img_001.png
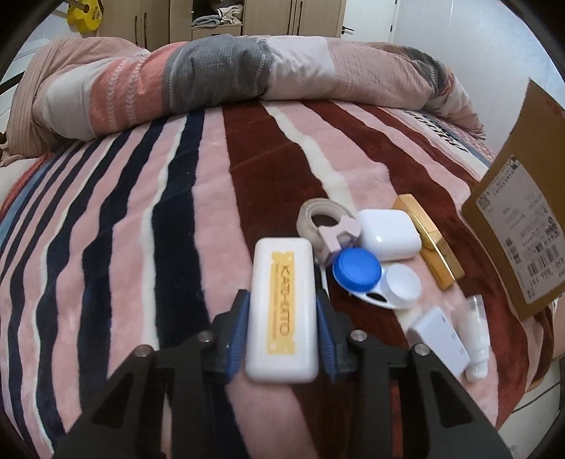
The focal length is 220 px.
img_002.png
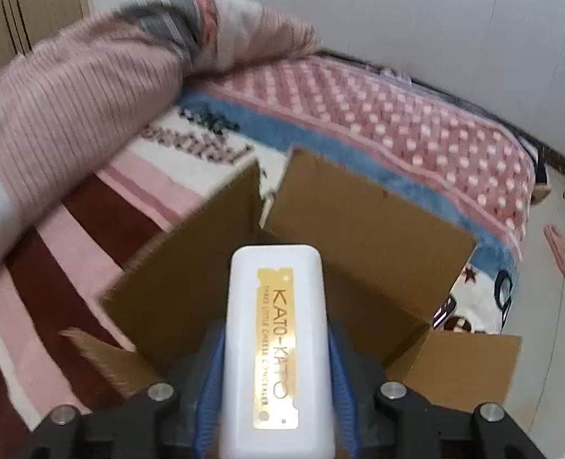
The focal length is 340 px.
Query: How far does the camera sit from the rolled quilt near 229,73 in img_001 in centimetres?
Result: The rolled quilt near 229,73 in img_001 has a depth from the camera of 28 centimetres.
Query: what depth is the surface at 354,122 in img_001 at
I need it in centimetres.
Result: From where the picture was taken, the surface at 354,122 in img_001 is about 31 centimetres away.
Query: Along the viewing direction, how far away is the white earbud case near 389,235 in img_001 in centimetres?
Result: In camera coordinates, the white earbud case near 389,235 in img_001 has a depth of 14 centimetres.
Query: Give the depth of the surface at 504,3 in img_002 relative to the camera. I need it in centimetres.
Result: The surface at 504,3 in img_002 lies at roughly 106 centimetres from the camera.
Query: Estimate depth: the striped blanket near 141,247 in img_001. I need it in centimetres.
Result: The striped blanket near 141,247 in img_001 lies at roughly 13 centimetres from the camera.
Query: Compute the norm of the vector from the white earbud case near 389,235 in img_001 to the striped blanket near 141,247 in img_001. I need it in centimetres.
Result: Between the white earbud case near 389,235 in img_001 and the striped blanket near 141,247 in img_001, the distance is 18 centimetres.
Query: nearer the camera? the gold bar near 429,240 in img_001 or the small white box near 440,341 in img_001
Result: Of the gold bar near 429,240 in img_001 and the small white box near 440,341 in img_001, the camera is closer to the small white box.
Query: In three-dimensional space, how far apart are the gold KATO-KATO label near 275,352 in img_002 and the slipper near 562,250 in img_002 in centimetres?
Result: The segment joining the gold KATO-KATO label near 275,352 in img_002 and the slipper near 562,250 in img_002 has a length of 143 centimetres.
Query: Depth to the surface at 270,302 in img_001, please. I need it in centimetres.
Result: Seen from the camera, the surface at 270,302 in img_001 lies at a depth of 10 centimetres.
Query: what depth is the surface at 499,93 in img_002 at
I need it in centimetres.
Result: The surface at 499,93 in img_002 has a depth from the camera of 138 centimetres.
